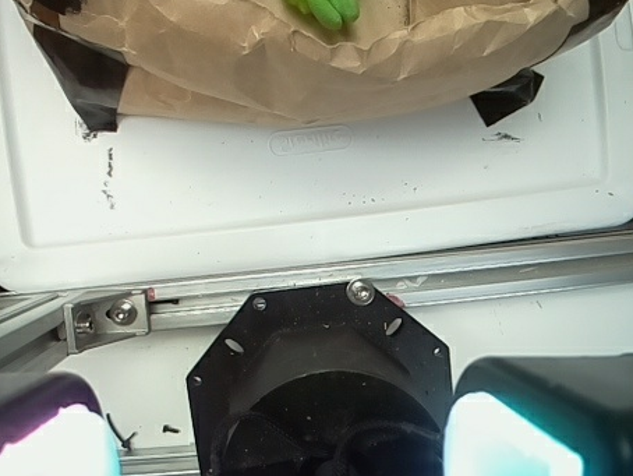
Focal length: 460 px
depth of the surface at (421, 242) relative to the surface at (246, 88), how much more
Use cm. No need to be exact. 11
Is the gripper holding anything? No, there is nothing visible held between the gripper's fingers.
Could you estimate how far the metal rail at (219, 300) is from the camera in cm? No need to be exact. 28
Please give distance of the surface at (227, 251) from the metal rail at (219, 300). Use cm. No need to be exact. 3
Kindly provide the distance between the surface at (253, 250) and the surface at (563, 219). Use cm. No need to be exact. 19
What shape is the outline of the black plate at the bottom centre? It has an angular outline with cut-off corners, like part of an octagon.
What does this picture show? A wrist camera looks down past a black mount and two glossy gripper tips at metal rails and a white plastic surface, with crumpled brown paper held by black tape and part of a bright green object at the top.
